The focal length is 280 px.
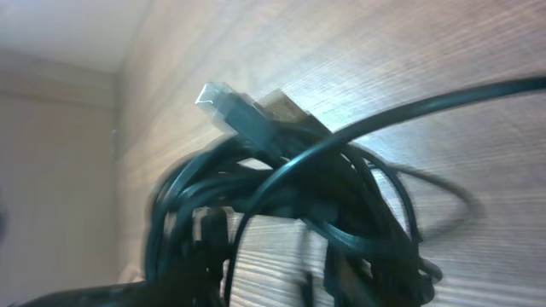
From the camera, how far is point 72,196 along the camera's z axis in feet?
2.344

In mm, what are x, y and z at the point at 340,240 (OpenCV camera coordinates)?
(26, 32, 102)

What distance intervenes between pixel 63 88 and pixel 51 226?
1.200 ft

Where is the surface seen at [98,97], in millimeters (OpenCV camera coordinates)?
(-500, -161, 799)

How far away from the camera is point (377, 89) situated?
20.1 centimetres

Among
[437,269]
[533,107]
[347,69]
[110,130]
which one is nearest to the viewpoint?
[533,107]

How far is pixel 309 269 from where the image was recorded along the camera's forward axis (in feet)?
0.794

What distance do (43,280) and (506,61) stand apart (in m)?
0.903

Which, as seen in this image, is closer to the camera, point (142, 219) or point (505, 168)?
point (505, 168)

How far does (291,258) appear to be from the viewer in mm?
258

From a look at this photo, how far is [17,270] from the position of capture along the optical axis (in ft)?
2.048

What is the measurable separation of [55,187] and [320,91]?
75.8cm

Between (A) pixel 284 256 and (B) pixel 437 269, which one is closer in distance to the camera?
(B) pixel 437 269

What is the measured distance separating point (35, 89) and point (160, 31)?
42.7cm

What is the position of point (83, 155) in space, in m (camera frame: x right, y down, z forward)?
(-0.510, 0.008, 0.748)

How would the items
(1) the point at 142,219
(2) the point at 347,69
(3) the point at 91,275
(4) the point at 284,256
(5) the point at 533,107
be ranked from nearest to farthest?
(5) the point at 533,107 → (2) the point at 347,69 → (4) the point at 284,256 → (1) the point at 142,219 → (3) the point at 91,275

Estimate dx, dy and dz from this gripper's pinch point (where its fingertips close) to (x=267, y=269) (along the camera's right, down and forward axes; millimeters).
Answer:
(-3, 84, 188)

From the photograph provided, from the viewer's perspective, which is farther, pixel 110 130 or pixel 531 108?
pixel 110 130

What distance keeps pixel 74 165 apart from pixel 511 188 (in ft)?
2.868

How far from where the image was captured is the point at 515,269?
140 millimetres

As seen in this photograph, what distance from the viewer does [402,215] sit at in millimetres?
184

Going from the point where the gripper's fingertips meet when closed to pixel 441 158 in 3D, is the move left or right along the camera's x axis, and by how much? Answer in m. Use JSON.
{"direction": "right", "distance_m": 0.105}

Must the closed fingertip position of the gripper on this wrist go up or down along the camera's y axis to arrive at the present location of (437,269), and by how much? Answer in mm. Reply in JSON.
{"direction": "down", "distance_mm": 37}

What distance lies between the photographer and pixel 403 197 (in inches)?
7.25

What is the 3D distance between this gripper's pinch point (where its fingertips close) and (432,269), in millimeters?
131

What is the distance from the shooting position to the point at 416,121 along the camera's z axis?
18.0 cm

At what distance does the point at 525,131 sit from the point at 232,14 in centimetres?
32.5
